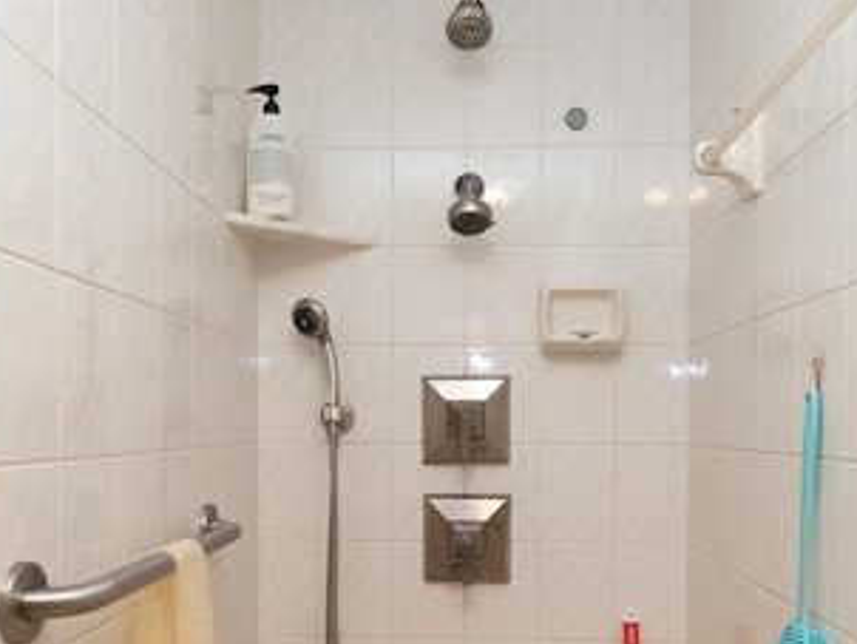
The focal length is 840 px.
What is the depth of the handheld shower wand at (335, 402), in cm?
183.0
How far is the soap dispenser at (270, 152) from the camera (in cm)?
171.2
